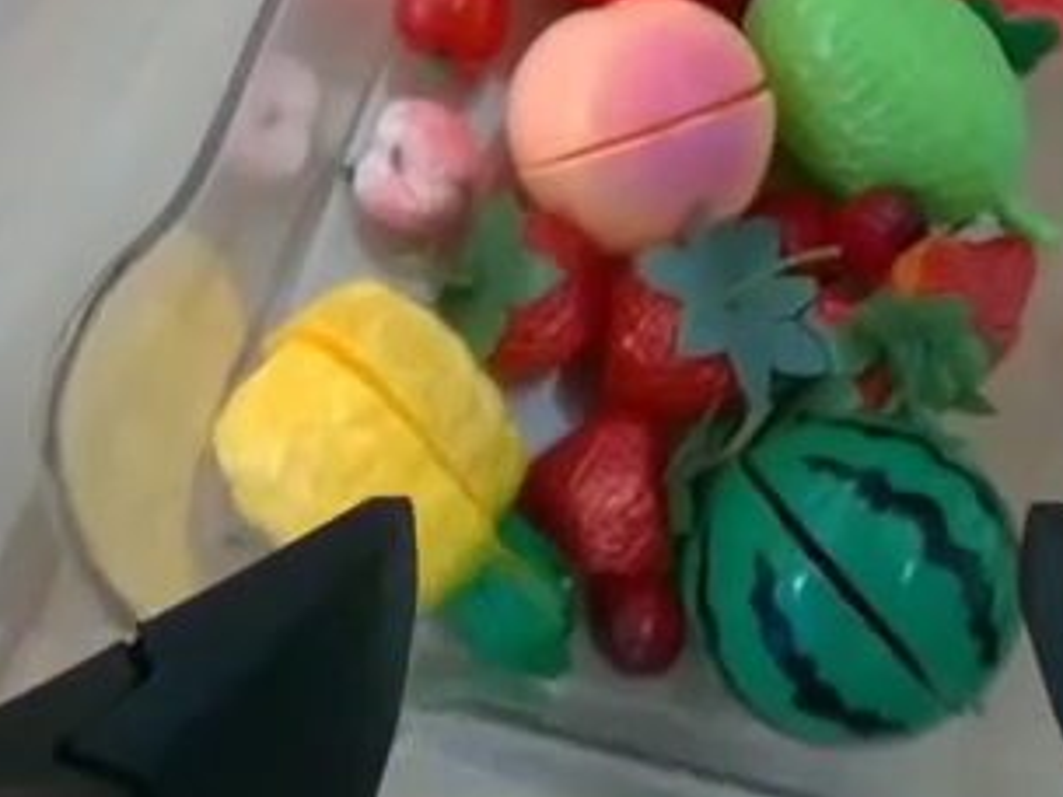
If the picture were reflected across its vertical centre line, is the yellow fruit seen at (365,428) then to the left or right of the green fruit seen at (889,78)?
Right.
If the striped green melon seen at (851,575) were shoved sideways into the yellow fruit seen at (365,428), which side of the striped green melon seen at (851,575) would take the hit, left or right, as the camera sees it?
Left.
Cropping in from just one edge, from which edge, bottom or top, would the yellow fruit seen at (365,428) survive longer than the green fruit seen at (889,78)?
Top.
Sweeping upward from the bottom border of the picture, would the yellow fruit seen at (365,428) be reached after the striped green melon seen at (851,575)?
Yes.
